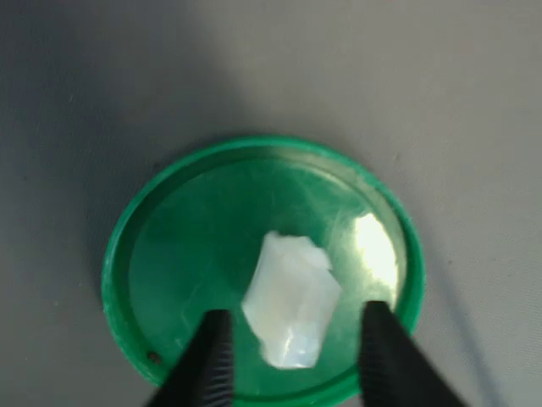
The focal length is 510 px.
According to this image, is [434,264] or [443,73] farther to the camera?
[434,264]

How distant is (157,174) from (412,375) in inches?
3.33

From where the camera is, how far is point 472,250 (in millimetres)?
148

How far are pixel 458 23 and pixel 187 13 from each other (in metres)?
0.063

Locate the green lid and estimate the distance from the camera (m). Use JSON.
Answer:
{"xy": [168, 254], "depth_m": 0.139}

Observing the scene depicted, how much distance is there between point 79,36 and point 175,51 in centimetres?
2.2

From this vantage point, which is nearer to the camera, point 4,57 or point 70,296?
point 4,57

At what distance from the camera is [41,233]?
137 mm

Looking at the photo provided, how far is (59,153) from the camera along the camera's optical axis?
0.130m

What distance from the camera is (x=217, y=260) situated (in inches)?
5.50

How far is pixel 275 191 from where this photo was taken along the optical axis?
0.133 m

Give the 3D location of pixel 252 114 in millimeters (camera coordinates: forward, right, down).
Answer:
(128, -5, -22)

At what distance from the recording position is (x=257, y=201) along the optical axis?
0.134 meters

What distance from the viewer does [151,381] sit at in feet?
0.493

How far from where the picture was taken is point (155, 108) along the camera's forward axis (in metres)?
0.126

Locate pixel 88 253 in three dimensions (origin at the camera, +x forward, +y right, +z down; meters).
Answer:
(0.140, -0.050, 0.014)

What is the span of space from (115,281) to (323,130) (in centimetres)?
6.8

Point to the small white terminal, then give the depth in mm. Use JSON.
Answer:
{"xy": [293, 297], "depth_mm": 120}
